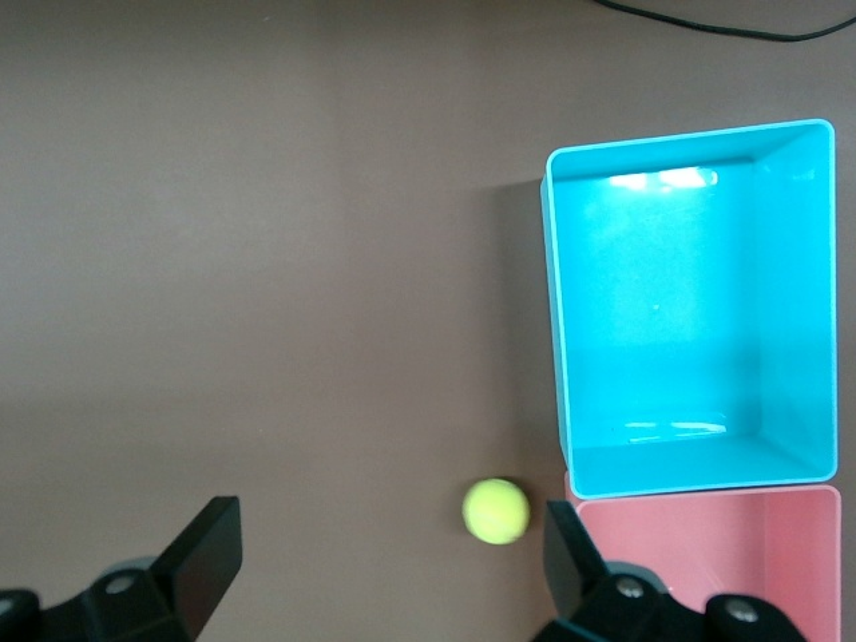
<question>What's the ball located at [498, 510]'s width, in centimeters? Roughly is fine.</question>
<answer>approx. 8 centimeters</answer>
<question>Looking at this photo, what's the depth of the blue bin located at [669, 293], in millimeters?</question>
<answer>approx. 542 millimeters</answer>
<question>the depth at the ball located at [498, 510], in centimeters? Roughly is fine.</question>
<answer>approx. 55 centimeters</answer>
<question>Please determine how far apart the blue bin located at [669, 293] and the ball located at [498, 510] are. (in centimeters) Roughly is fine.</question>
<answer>approx. 29 centimeters</answer>
